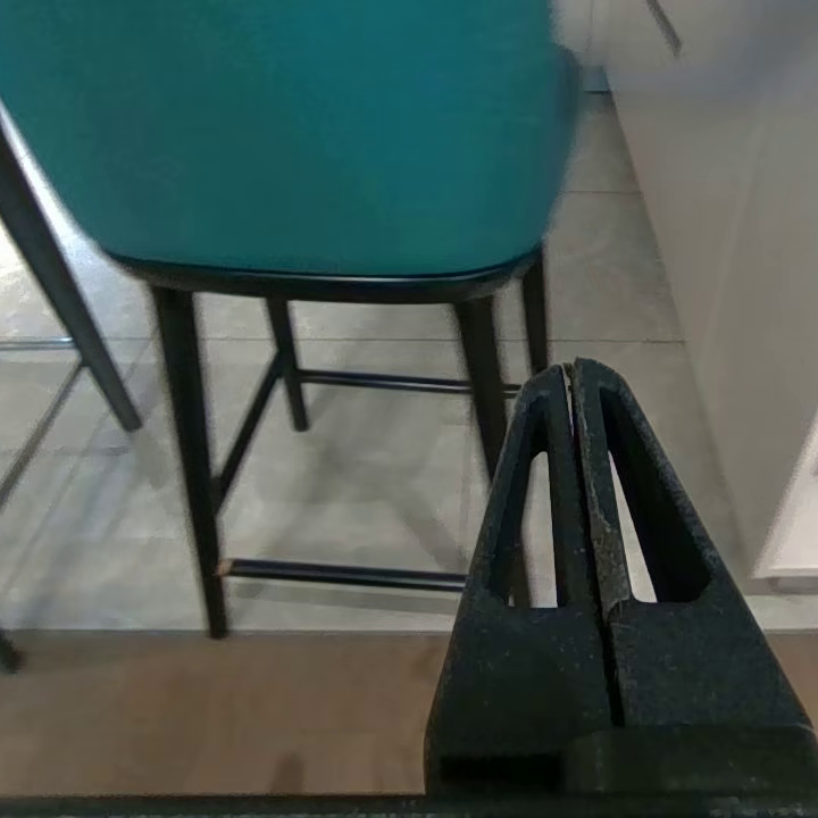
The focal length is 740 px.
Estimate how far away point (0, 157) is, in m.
0.87
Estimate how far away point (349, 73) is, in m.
0.41
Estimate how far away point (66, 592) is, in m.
0.98
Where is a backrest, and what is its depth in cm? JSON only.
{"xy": [265, 134], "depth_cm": 44.0}
